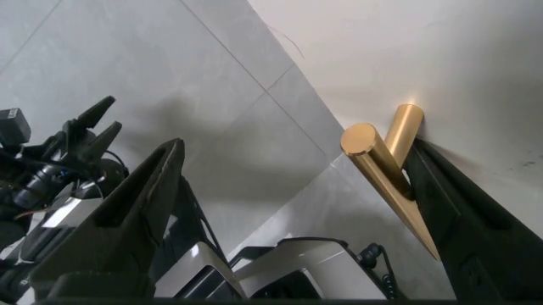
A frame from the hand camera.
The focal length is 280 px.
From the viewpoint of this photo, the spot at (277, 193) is 1.109 m away.
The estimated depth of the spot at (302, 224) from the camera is 1.137 m.
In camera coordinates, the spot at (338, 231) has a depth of 1.047 m.
